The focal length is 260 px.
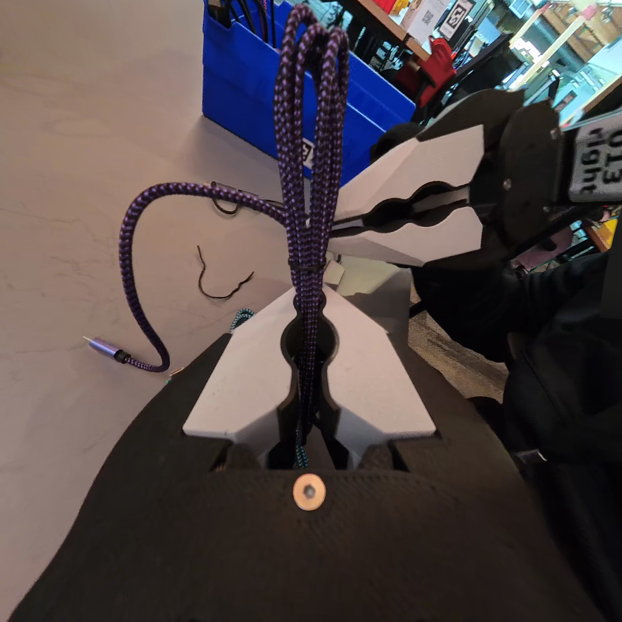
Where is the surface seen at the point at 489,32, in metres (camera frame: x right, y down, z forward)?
(2.848, -4.452, 4.167)

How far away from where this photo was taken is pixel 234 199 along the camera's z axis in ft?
0.293

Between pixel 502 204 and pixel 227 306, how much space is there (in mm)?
200

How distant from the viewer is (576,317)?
0.246 m

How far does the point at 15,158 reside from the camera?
0.641 feet

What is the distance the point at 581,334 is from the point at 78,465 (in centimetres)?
38.2

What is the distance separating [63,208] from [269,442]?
9.48 inches

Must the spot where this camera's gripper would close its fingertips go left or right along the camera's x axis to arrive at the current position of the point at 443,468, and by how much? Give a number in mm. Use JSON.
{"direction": "right", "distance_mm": 29}

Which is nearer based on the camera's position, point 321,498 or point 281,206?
point 321,498

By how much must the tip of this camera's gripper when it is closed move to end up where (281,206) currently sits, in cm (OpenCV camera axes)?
(-3.6, -11.1, 16.5)

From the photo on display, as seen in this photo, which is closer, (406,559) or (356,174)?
(406,559)

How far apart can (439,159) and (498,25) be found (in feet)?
22.207

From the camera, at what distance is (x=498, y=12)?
4.126 metres

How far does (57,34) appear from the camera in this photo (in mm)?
276

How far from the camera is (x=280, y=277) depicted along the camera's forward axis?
0.261 m

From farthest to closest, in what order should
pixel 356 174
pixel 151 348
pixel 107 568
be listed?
pixel 356 174 → pixel 151 348 → pixel 107 568

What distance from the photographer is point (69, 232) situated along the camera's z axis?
189 millimetres

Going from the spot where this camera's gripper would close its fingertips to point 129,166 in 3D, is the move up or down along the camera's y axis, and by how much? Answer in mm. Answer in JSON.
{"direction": "up", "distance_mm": 118}

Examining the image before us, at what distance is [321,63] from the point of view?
0.259ft

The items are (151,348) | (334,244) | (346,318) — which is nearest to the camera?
(346,318)

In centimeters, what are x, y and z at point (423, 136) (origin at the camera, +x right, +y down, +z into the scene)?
(5.1, -8.0, 11.9)

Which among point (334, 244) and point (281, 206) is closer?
point (334, 244)

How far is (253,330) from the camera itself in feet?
0.317

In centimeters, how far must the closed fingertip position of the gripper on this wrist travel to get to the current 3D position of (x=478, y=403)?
30.6

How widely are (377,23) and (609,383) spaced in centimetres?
176.9

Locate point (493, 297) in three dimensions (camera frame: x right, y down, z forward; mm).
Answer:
(203, -15, 290)
